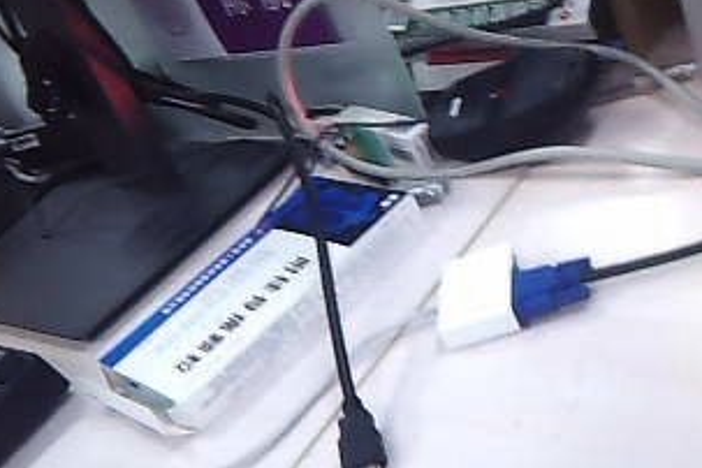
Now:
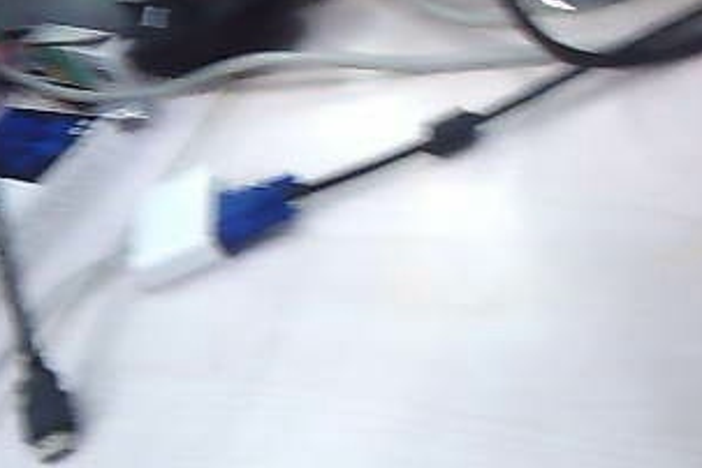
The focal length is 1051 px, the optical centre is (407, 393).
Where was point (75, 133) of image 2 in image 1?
[386, 205]
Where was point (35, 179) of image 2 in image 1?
[348, 243]
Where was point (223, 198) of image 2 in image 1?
[523, 275]
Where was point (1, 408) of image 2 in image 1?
[318, 439]
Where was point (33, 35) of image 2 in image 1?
[343, 115]
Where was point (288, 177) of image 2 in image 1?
[585, 261]
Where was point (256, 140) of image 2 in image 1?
[547, 224]
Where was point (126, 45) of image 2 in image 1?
[428, 130]
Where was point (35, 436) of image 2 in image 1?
[351, 467]
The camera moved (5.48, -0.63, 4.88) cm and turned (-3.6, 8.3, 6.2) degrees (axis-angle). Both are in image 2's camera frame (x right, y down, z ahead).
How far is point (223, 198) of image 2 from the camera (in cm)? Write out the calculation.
Same point in image 1: (523, 275)
Lens distortion: small
Corrected for the turn = (523, 275) rotated by (3.6, -8.3, -6.2) degrees = (354, 205)
Disparity in x = 354 - 223 = 131 px
Pixels from centre = 354 - 407 = -53 px
Depth = (focal length * move right - pixels from centre * move ahead) / disparity = (1051 * 5.48 - (-53) * 4.88) / 131 = (5759.48 - (-258.64)) / 131 = 6018.12 / 131 = 45.9 cm
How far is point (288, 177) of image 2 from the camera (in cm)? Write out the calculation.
Same point in image 1: (585, 261)
Lens distortion: small
Corrected for the turn = (585, 261) rotated by (3.6, -8.3, -6.2) degrees = (414, 185)
Disparity in x = 414 - 288 = 126 px
Pixels from centre = 414 - 407 = 7 px
Depth = (focal length * move right - pixels from centre * move ahead) / disparity = (1051 * 5.48 - 7 * 4.88) / 126 = (5759.48 - 34.16) / 126 = 5725.32 / 126 = 45.4 cm
